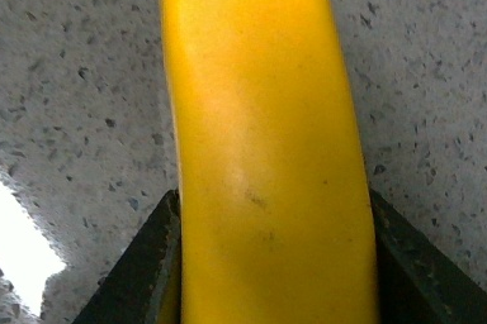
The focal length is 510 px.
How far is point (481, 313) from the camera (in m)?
0.064
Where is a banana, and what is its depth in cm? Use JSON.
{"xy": [279, 310], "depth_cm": 7.0}
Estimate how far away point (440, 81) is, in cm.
12.9
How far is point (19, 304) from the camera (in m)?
0.105
